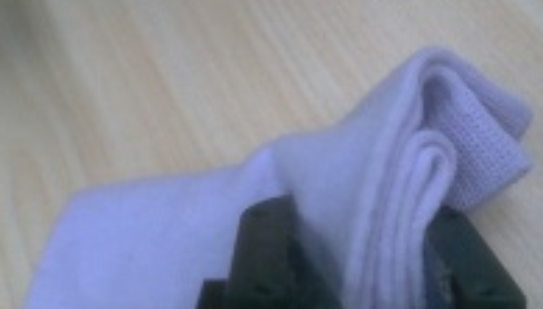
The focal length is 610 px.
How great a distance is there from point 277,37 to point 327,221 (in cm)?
8.3

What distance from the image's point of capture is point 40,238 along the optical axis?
5.83 inches

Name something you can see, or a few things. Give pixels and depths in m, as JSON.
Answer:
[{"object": "folded lilac sock", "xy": [157, 268], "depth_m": 0.094}]

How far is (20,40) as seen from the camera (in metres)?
0.179

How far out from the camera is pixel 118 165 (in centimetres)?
15.1

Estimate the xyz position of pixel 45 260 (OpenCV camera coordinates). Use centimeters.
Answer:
(-3.7, 1.8, 10.0)

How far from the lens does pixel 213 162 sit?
14.5 centimetres

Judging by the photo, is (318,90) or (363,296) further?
(318,90)

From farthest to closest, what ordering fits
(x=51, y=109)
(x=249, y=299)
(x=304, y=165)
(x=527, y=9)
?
1. (x=51, y=109)
2. (x=527, y=9)
3. (x=304, y=165)
4. (x=249, y=299)

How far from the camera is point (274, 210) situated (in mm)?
86

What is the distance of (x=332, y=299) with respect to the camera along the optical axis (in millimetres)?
75

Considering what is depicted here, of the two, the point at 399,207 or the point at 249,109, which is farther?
the point at 249,109

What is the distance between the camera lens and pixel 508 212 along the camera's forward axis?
12.1 cm

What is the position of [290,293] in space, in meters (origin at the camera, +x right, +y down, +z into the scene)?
(0.002, 0.016, 0.068)

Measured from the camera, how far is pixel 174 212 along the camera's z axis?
9.8cm

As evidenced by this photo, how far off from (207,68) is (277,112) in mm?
24

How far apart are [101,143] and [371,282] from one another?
99 mm

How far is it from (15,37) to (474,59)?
12.8 cm
